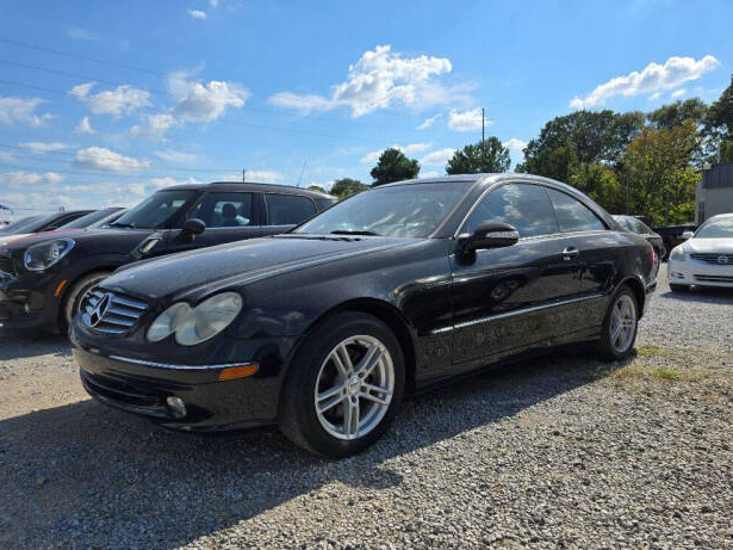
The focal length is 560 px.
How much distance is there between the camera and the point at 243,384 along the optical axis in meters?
2.49

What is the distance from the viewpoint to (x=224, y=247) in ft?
11.8

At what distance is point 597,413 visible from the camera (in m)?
3.46

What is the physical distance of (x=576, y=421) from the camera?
3311 millimetres

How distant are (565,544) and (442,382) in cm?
128

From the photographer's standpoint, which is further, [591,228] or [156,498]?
[591,228]

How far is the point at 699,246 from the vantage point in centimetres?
946

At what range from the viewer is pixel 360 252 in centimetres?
306

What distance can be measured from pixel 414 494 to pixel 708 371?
310 centimetres

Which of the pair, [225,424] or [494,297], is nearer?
[225,424]

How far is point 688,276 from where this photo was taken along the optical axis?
9244 mm

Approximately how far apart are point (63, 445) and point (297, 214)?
4.26m

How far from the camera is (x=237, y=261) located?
9.95ft

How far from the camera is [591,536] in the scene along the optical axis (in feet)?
6.98

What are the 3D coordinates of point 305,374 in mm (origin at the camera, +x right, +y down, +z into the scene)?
(-282, 459, 2575)

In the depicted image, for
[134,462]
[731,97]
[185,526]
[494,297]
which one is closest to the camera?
[185,526]

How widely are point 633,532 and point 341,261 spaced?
5.79ft

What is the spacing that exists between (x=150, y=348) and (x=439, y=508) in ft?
4.80

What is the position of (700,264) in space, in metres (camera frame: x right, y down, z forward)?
(5.47, -0.18, 9.11)

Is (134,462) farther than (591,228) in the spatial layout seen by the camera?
No

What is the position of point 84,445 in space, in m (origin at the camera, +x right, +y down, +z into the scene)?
(-1.53, 0.92, 3.00)

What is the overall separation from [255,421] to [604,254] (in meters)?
3.11

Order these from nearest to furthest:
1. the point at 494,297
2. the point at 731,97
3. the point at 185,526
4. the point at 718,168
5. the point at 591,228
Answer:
1. the point at 185,526
2. the point at 494,297
3. the point at 591,228
4. the point at 718,168
5. the point at 731,97
